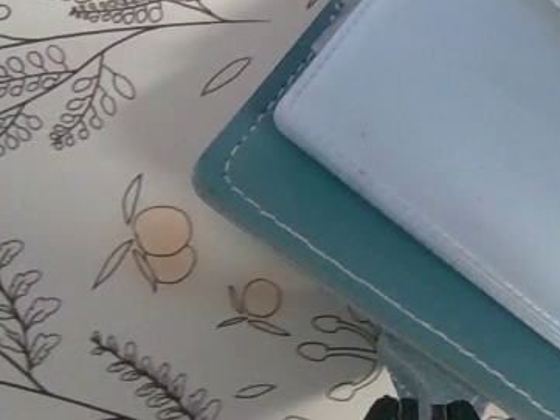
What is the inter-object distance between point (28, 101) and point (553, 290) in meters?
0.091

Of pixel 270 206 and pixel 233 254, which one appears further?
pixel 233 254

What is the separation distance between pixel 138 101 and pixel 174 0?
0.064 ft

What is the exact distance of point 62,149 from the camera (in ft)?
0.391

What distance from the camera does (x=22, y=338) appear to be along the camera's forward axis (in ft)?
0.379

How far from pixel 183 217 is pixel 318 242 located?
0.097ft

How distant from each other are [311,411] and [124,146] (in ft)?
0.184

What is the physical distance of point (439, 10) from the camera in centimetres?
11.2

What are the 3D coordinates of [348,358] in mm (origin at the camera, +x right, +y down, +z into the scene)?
(13, 27, 123)

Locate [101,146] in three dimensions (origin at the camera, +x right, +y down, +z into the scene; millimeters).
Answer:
(-29, -11, 120)

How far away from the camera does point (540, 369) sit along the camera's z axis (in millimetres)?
105

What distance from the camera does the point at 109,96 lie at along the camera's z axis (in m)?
0.121

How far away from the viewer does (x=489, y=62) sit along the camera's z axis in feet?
0.367

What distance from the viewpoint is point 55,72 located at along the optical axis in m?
0.120

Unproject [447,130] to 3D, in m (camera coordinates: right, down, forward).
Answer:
(0.027, -0.013, 0.106)

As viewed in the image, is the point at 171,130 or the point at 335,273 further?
the point at 171,130

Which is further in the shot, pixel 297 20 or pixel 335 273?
pixel 297 20

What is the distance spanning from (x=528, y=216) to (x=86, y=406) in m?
0.078

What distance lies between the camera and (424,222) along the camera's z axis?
102 mm

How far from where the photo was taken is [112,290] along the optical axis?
11.8 cm

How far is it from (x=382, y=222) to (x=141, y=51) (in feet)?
0.173
